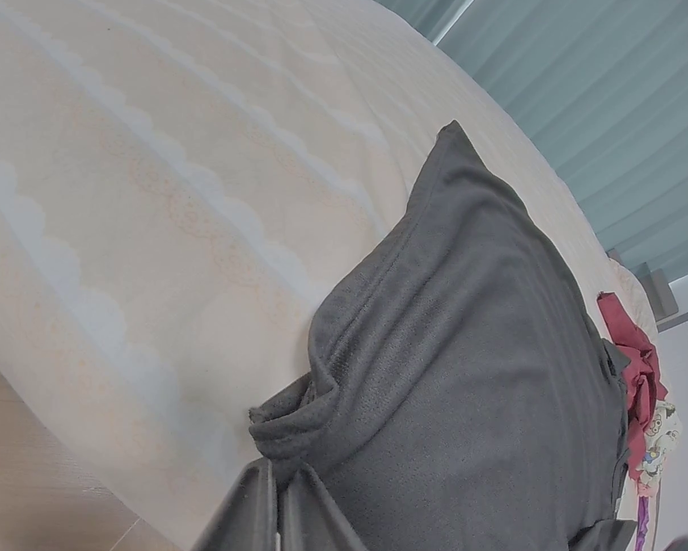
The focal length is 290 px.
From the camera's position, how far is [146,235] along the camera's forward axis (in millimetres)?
105

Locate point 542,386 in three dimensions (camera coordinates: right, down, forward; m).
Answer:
(0.173, 0.087, 0.224)

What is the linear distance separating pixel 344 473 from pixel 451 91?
742 mm

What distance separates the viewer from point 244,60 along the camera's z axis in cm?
21.8

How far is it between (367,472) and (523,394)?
15.6 cm

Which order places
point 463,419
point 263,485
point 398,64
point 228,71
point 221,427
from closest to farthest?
1. point 263,485
2. point 221,427
3. point 463,419
4. point 228,71
5. point 398,64

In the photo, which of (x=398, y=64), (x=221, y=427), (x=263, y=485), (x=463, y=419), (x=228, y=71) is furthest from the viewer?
(x=398, y=64)

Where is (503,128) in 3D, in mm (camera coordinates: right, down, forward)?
(466, -417, 778)

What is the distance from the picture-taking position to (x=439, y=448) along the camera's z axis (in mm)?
140

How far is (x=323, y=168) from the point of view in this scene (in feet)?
0.63

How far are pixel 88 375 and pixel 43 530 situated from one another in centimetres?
51.4

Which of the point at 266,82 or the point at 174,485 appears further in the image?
the point at 266,82

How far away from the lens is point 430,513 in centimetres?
12.1

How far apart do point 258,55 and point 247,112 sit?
112mm

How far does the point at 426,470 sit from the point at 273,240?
0.14 meters

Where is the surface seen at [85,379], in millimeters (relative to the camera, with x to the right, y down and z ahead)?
(-89, 35, 73)

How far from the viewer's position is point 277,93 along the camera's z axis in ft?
0.70

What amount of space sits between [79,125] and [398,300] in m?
0.20

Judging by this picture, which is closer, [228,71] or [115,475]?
[115,475]

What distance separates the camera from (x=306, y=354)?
125 mm

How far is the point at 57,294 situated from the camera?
0.08 m

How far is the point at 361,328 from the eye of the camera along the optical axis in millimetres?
142

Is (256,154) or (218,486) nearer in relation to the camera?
(218,486)
